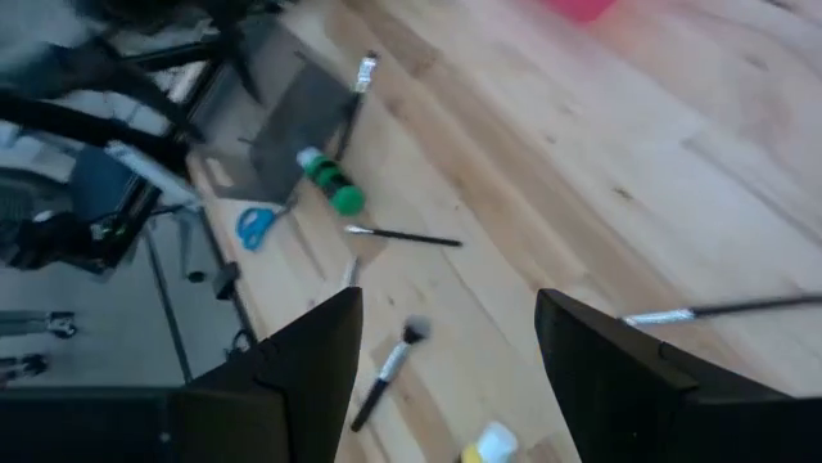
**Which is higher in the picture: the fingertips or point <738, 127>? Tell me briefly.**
In the picture, point <738, 127> appears higher than the fingertips.

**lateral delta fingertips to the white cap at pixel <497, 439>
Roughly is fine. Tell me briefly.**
Probably 2 in to the right.

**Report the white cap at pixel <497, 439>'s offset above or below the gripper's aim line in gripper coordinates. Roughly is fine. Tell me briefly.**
It's 8 in down.

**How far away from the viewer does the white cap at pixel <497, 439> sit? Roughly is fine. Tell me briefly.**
It's roughly 13 in from the lens.

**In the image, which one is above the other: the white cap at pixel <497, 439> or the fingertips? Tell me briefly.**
The fingertips appear above the white cap at pixel <497, 439> in the image.

